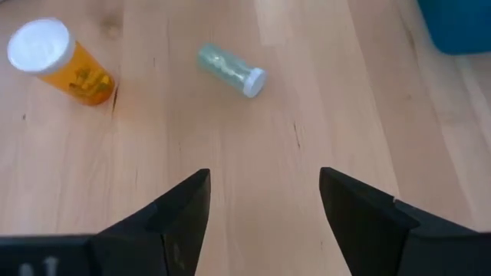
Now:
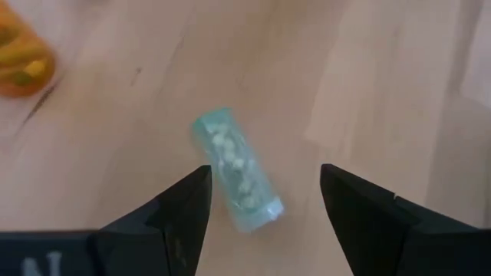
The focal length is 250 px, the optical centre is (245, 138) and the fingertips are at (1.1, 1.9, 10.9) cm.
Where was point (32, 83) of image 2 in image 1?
[107, 90]
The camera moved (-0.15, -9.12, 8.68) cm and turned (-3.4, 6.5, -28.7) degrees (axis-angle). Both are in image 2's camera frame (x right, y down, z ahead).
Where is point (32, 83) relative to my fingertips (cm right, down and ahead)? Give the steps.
Match in image 1: (107, 90)
Lens distortion: small
Without the rotation = (107, 90) rotated by (3.4, -6.5, 28.7) degrees = (114, -2)
Shift in y = -2 - 83 = -85 px
Pixels from centre = -2 - 138 = -140 px
Depth = (focal length · move down - pixels from centre · move ahead) / shift = (250 · (-9.12) - (-140) · 8.68) / (-85) = (-2280 - (-1215.2)) / (-85) = -1064.8 / (-85) = 12.5 cm
Right of the camera ≈ -10.8 cm
Down from the camera ≈ -2.8 cm
Offset = (right, down, depth) - fingertips = (-10.8, -2.8, 12.5) - (1.1, 1.9, 10.9) = (-11.9, -4.7, 1.6) cm
Between the fingers? no
